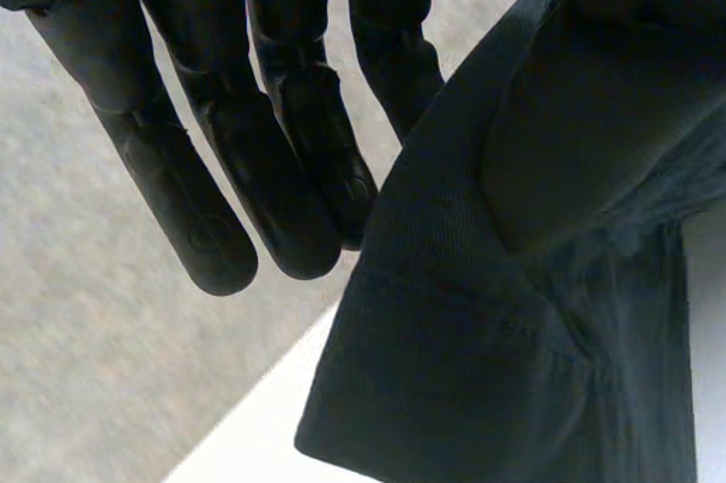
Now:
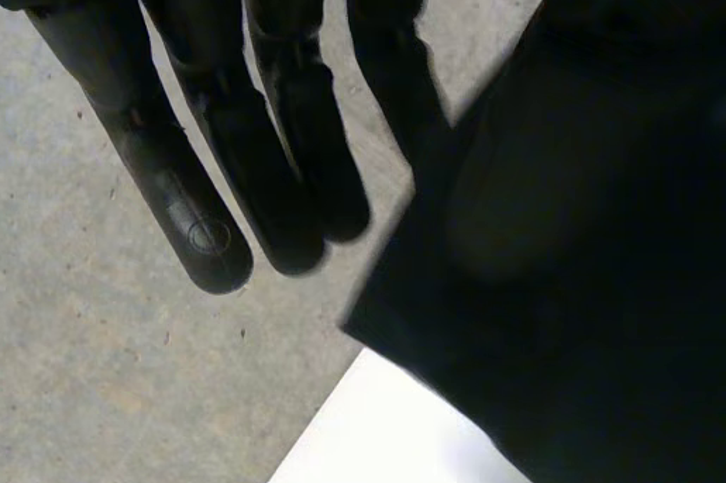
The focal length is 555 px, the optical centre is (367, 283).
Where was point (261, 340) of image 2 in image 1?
[214, 343]
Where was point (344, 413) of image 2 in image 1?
[269, 402]
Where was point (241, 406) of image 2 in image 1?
[191, 388]
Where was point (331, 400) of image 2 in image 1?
[257, 392]
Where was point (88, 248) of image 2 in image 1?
[101, 259]
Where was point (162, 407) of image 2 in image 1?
[133, 382]
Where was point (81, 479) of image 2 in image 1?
[61, 429]
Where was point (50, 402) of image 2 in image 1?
[49, 368]
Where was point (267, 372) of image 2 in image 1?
[214, 366]
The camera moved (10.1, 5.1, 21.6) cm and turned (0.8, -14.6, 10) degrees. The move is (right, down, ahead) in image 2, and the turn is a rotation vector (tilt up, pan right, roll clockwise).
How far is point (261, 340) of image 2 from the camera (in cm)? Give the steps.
Same point in image 1: (214, 343)
Lens distortion: small
Without the rotation = (214, 343) rotated by (-0.8, 14.6, -10) degrees = (371, 361)
Disparity in x = 371 − 261 = 110 px
Pixels from centre = 371 − 367 = 4 px
Depth = (focal length × move right − pixels from centre × move ahead) ÷ disparity = (555 × 10.1 − 4 × 21.6) ÷ 110 = (5605.5 − 86.4) ÷ 110 = 5519.1 ÷ 110 = 50.2 cm
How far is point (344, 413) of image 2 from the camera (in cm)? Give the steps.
Same point in image 1: (269, 402)
Lens distortion: small
Without the rotation = (269, 402) rotated by (-0.8, 14.6, -10) degrees = (433, 412)
Disparity in x = 433 − 344 = 89 px
Pixels from centre = 433 − 367 = 66 px
Depth = (focal length × move right − pixels from centre × move ahead) ÷ disparity = (555 × 10.1 − 66 × 21.6) ÷ 89 = (5605.5 − 1425.6) ÷ 89 = 4179.9 ÷ 89 = 47.0 cm
